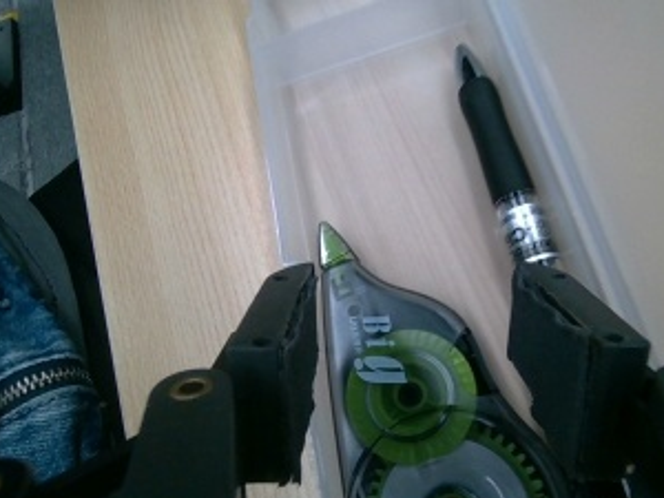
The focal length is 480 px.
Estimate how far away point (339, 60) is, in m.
0.165
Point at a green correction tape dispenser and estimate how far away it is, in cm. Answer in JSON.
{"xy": [448, 463], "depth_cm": 8.1}
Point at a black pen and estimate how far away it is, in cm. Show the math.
Location: (510, 182)
Opposite edges: (481, 163), (517, 150)
Size in pixels = √((517 - 481)² + (163 - 150)²) = 38 px
True size ≈ 1.0 cm
Depth = focal length · true size / size in pixels = 480 · 1.0 / 38 = 12.6 cm
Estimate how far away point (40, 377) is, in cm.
18.6
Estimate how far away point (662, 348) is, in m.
0.118
